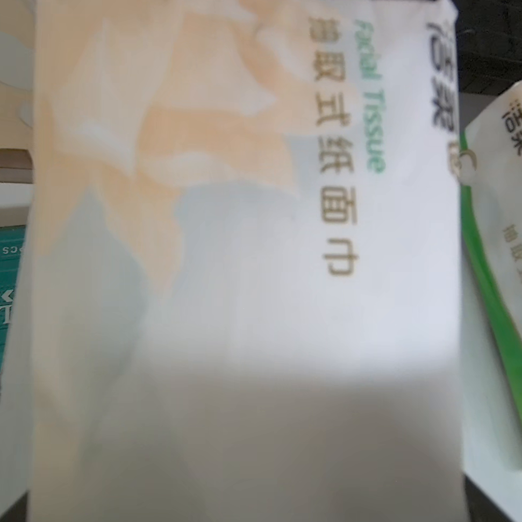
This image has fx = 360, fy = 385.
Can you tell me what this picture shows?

A pale pack of facial tissues with a peach floral design fills most of the view, with parts of other packages at the sides.

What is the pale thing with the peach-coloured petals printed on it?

It is a pack of facial tissues.

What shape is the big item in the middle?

Roughly rectangular

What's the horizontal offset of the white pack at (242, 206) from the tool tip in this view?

Left by 2mm.

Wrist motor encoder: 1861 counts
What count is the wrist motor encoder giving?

1861 counts

